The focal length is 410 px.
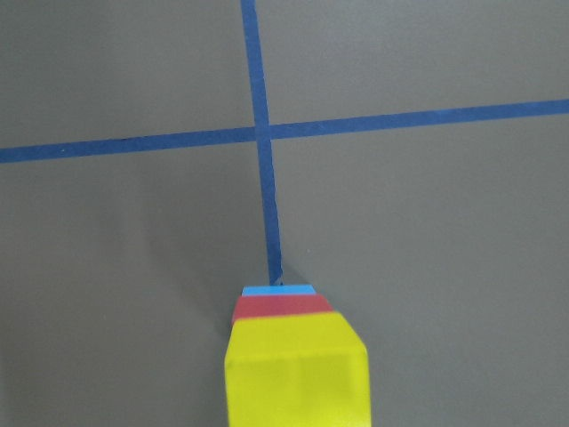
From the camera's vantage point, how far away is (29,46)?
0.907 feet

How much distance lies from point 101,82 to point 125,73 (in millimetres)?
17

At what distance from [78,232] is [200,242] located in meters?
0.083

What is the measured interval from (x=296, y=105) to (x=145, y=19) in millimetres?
117

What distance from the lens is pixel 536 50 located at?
0.289m

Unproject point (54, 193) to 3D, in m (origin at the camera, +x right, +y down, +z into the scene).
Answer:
(-0.157, -0.015, 0.281)

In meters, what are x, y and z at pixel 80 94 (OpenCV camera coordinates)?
(-0.138, -0.082, 0.279)

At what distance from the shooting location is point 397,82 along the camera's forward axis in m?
0.287

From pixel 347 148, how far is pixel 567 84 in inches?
6.44

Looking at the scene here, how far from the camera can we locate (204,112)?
28.3 centimetres

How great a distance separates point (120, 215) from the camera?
284mm

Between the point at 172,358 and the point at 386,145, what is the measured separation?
21.1cm

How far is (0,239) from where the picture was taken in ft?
0.922

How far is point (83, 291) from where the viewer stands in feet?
0.934

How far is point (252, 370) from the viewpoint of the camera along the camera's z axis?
152 millimetres

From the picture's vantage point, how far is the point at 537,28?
0.288 meters

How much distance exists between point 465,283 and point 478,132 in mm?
107

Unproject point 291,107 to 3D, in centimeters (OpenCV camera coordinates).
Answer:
(0.5, -7.5, 28.5)
